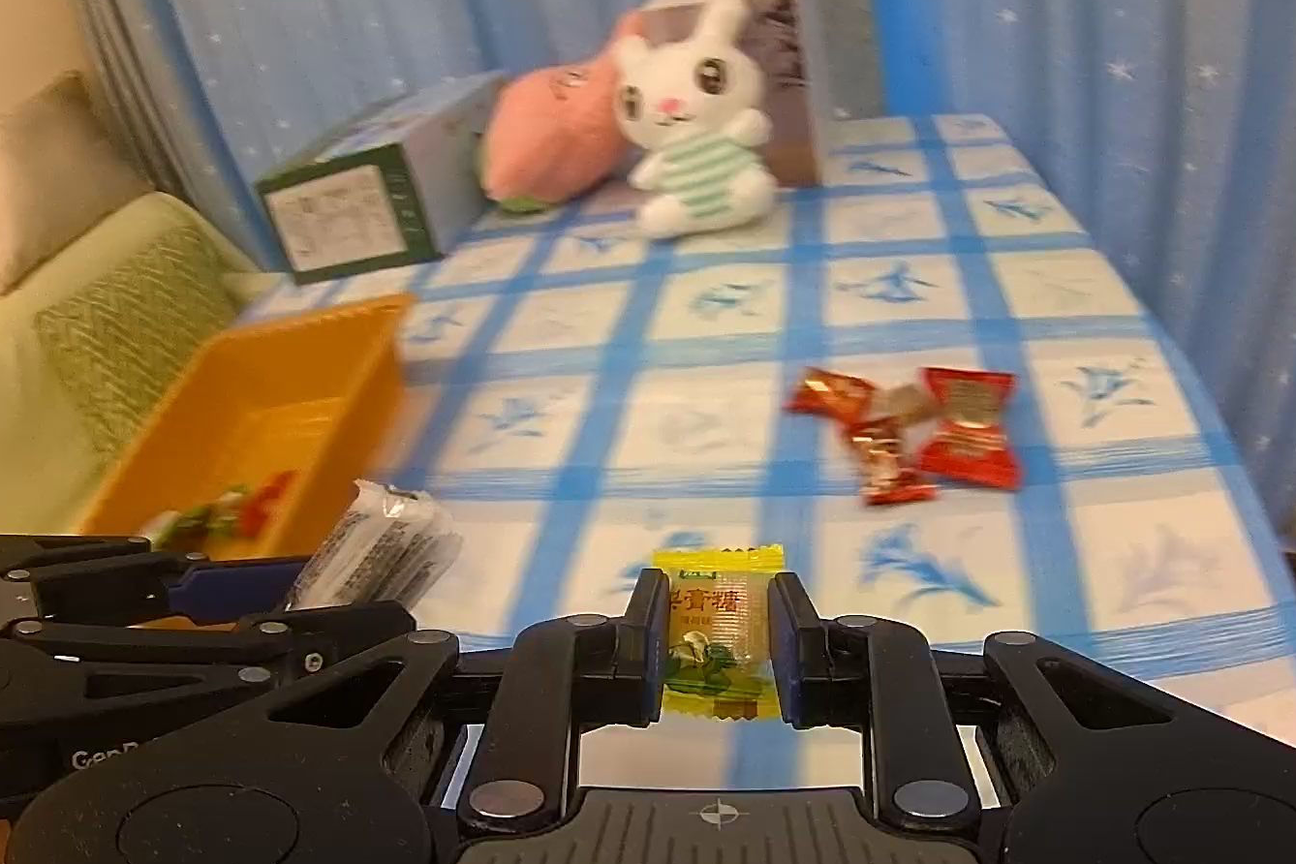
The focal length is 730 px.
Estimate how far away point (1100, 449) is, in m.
0.339
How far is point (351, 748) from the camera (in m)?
0.060
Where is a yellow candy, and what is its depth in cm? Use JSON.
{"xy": [722, 642], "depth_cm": 13.0}
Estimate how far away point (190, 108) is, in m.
1.127
